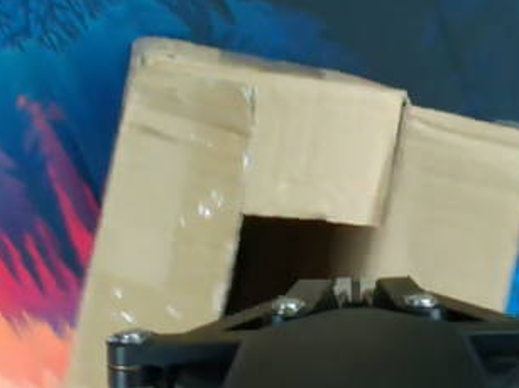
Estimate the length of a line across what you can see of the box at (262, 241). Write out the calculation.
True span: about 16.0 cm
Endpoints: (104, 210), (507, 291)
Span in the image = sqrt((507 - 104)^2 + (291 - 210)^2) = 411 px
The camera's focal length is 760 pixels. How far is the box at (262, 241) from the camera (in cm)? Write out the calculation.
Distance from the camera = focal length * true span / span in the image = 760 * 16.0 / 411 = 29.6 cm
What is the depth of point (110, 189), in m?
0.282
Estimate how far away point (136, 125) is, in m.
0.278
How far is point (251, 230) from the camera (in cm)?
43.1
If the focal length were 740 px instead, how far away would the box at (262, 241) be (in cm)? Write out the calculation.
Distance from the camera = focal length * true span / span in the image = 740 * 16.0 / 411 = 28.8 cm
